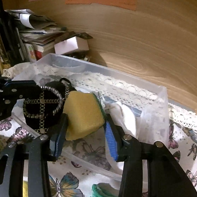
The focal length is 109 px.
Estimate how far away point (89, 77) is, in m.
0.271
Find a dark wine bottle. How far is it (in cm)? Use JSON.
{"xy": [1, 32], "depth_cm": 18.7}
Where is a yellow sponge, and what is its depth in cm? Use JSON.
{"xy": [84, 116], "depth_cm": 10.0}
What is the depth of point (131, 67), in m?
0.288
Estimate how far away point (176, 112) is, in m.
0.197
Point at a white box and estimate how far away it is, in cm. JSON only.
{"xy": [72, 45], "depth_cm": 25.4}
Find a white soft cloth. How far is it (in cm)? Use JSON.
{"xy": [124, 116], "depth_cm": 12.6}
